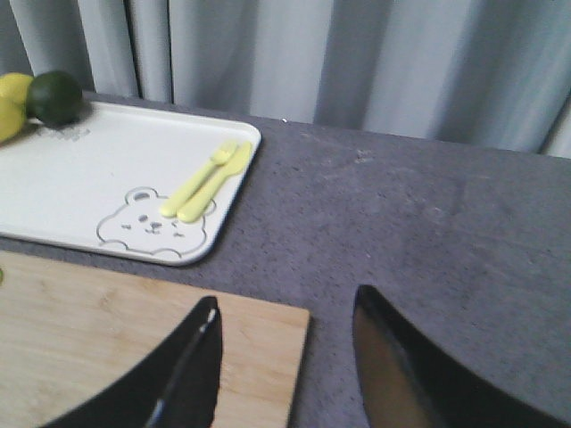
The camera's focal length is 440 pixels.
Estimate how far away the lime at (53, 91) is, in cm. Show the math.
Actual size ≈ 7.1 cm
Endpoints: (53, 71), (53, 127)
Size in the image = 127 - 71 = 56 px
Distance from the camera = focal length × actual size / size in the image = 440 × 7.1 / 56 = 55.8 cm
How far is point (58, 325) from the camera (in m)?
0.358
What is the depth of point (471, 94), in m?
0.603
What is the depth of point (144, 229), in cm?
46.1
